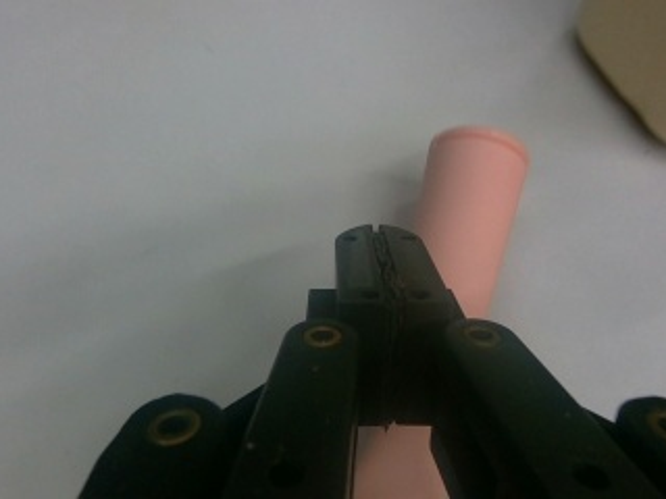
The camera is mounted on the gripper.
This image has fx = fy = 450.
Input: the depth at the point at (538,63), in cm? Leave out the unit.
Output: 18.6
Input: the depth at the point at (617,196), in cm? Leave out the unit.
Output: 16.4
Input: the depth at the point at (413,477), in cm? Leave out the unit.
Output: 9.1
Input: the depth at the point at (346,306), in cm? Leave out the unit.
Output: 8.1
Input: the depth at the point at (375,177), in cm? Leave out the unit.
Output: 16.6
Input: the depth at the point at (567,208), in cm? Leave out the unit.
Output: 16.2
